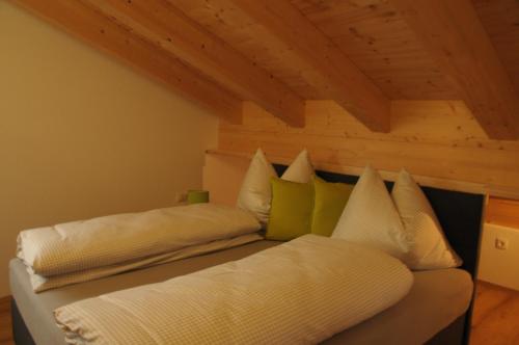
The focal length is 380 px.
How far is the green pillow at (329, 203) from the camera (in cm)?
223.6
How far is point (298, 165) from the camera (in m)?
2.615
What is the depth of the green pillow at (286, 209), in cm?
233.0
